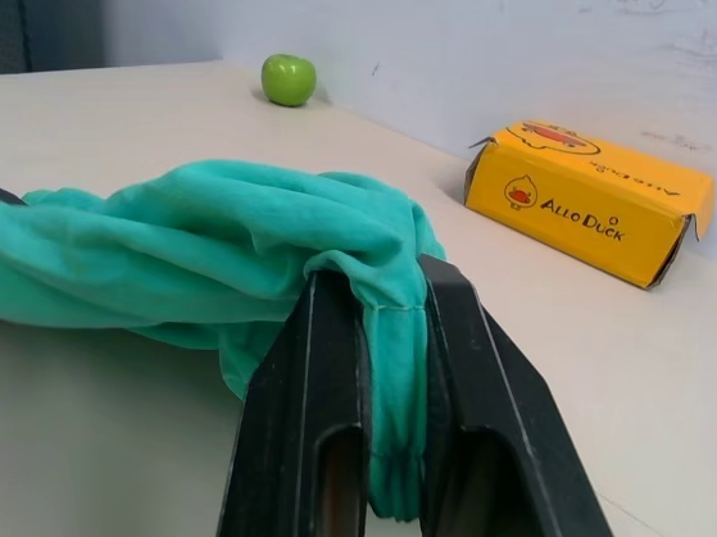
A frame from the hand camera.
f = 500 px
(1) Give the depth of the point at x=661, y=192 relative to the camera.
A) 6.9 inches
B) 27.9 inches
C) 11.0 inches
D) 17.5 inches
Solution: D) 17.5 inches
(2) Let me know the depth of the point at x=488, y=190.
A) 10.9 inches
B) 20.2 inches
C) 5.9 inches
D) 3.2 inches
Solution: B) 20.2 inches
(3) Which is nearer to us in this shot, the point at x=602, y=14 or the point at x=662, y=186?
A) the point at x=662, y=186
B) the point at x=602, y=14
Solution: A) the point at x=662, y=186
